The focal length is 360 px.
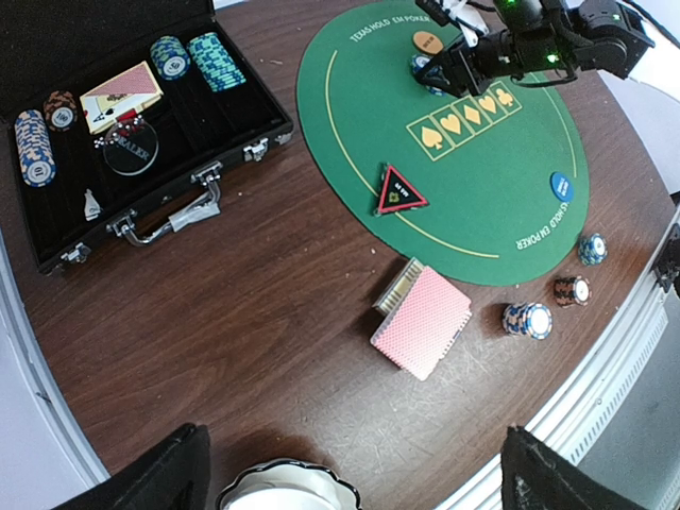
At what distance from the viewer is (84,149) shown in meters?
0.307

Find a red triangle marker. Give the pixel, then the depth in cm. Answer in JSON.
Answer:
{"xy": [400, 191], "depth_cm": 38.8}

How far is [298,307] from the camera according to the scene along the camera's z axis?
349 millimetres

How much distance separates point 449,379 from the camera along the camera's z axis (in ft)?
1.221

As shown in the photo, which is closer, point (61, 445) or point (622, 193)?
point (61, 445)

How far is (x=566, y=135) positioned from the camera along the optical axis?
0.509 metres

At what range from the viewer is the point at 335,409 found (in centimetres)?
33.7

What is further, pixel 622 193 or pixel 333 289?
pixel 622 193

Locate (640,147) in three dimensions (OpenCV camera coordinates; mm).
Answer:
(655, -267, 592)

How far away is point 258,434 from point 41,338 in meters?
0.252

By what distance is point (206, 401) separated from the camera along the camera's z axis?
309 millimetres

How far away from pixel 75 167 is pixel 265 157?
0.712 feet

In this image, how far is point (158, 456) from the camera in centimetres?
7.0

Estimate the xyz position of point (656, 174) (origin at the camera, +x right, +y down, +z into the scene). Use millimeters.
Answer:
(700, -207, 591)

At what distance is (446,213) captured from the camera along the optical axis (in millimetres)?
410

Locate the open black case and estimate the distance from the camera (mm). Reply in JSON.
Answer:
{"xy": [138, 159], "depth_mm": 312}

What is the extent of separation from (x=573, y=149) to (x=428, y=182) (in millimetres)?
316

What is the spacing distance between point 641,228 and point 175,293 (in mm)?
763

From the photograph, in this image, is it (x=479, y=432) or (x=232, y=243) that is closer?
(x=232, y=243)
